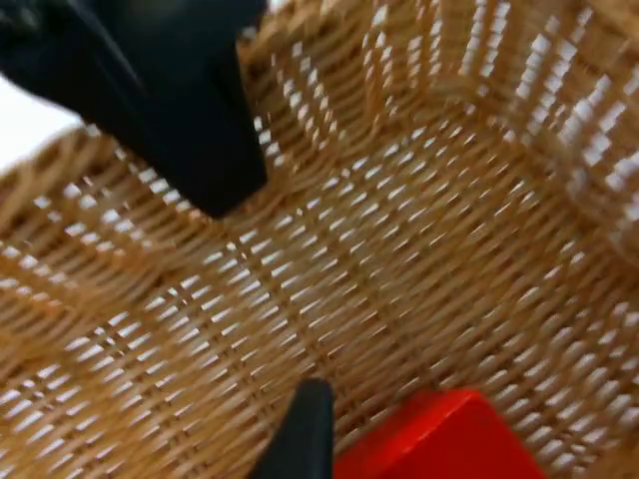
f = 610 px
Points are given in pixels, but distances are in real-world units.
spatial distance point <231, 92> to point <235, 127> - 0.010 meters
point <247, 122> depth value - 0.168 meters
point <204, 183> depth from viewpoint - 0.174 meters
